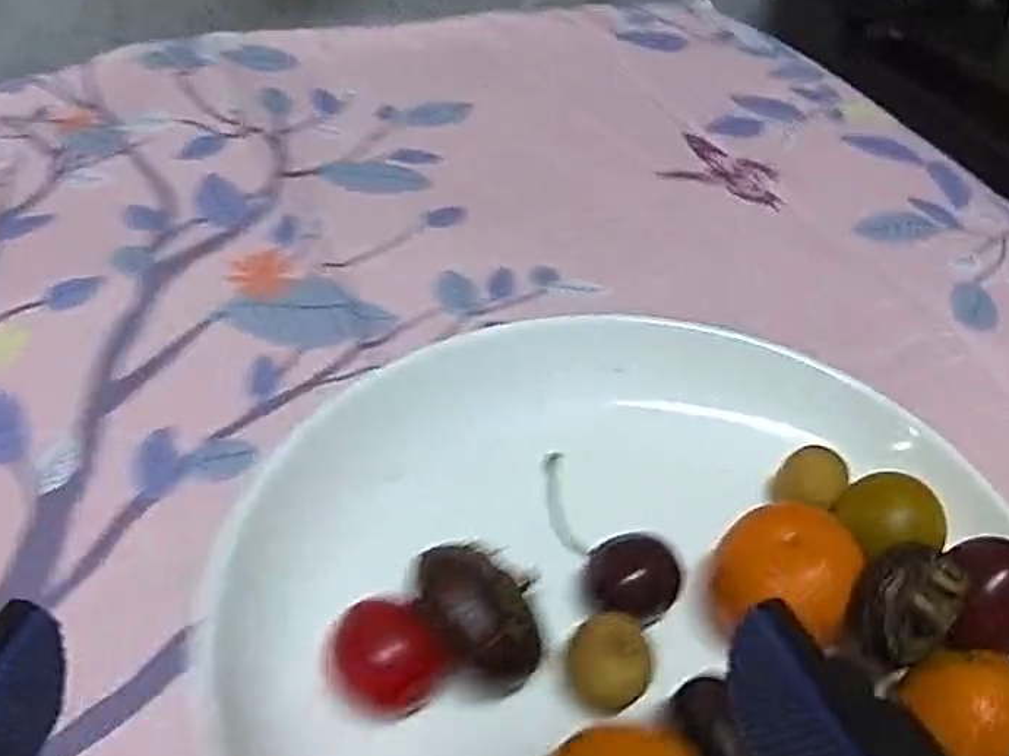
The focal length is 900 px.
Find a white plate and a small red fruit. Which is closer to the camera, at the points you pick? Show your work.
White plate: pixel (670, 421), depth ≈ 30.0 cm
Small red fruit: pixel (386, 652), depth ≈ 21.3 cm
Comparison: 21.3 < 30.0
Answer: small red fruit
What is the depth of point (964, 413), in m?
0.315
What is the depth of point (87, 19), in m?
0.884
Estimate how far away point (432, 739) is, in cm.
22.2
